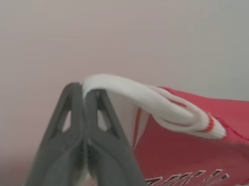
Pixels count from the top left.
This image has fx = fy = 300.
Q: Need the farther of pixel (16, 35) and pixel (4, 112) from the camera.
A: pixel (4, 112)
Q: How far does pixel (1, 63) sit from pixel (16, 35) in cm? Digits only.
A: 3.5
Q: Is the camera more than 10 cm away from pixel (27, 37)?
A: Yes
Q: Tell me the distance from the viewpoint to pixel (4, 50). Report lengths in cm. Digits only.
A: 29.4
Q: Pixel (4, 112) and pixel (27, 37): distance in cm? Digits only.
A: 9.8
